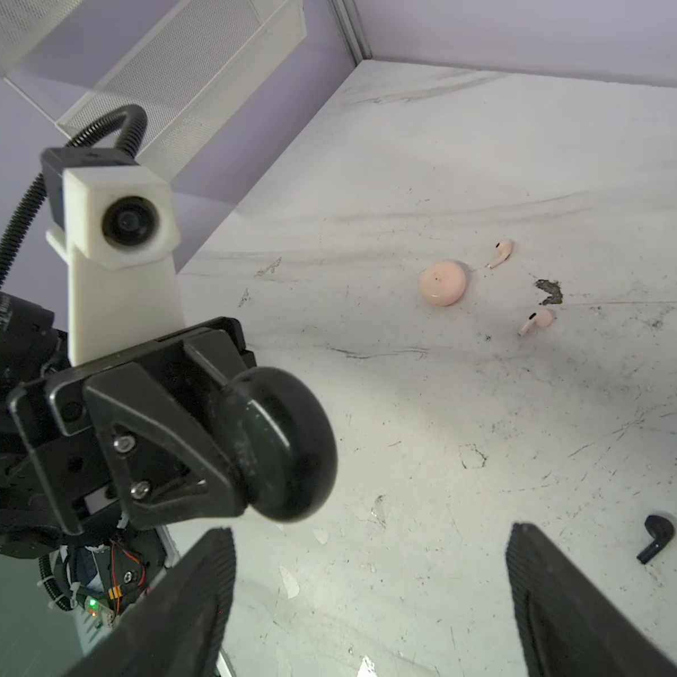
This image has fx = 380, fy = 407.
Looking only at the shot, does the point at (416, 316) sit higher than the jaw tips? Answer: Yes.
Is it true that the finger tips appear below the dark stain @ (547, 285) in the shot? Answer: Yes.
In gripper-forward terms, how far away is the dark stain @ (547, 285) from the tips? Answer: Around 29.4 centimeters.
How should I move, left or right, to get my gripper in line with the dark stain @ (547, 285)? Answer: Right.
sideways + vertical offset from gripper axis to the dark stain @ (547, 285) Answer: Right 17.8 centimeters, down 4.3 centimeters.
